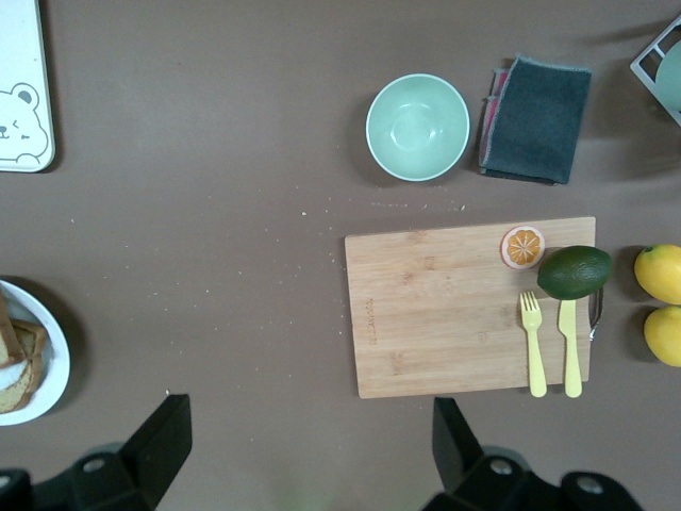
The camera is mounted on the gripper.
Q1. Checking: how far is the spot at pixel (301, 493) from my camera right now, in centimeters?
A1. 64.6 centimeters

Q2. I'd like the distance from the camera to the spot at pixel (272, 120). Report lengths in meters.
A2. 0.527 meters

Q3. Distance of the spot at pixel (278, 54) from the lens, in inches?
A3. 20.1 inches

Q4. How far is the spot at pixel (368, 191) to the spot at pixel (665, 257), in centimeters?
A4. 38.1 centimeters

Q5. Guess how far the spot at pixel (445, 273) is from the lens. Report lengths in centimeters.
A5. 54.8 centimeters

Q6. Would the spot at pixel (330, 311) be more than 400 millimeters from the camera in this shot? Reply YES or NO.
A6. YES

